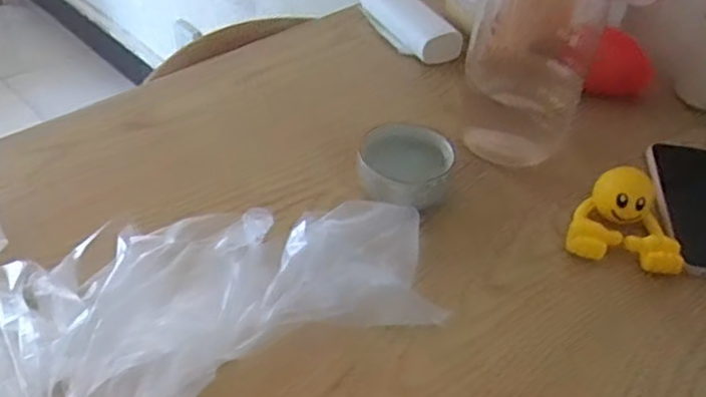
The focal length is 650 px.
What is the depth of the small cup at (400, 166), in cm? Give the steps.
Edge pixels: (357, 160), (455, 160)
Real size ~ 8.5 cm
Apparent size = 455 - 357 = 98 px
Distance = focal length * real size / apparent size = 650 * 8.5 / 98 = 56.4 cm
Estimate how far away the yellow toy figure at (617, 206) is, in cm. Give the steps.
Edge pixels: (564, 245), (680, 245)
Real size ~ 9.8 cm
Apparent size = 680 - 564 = 116 px
Distance = focal length * real size / apparent size = 650 * 9.8 / 116 = 54.9 cm
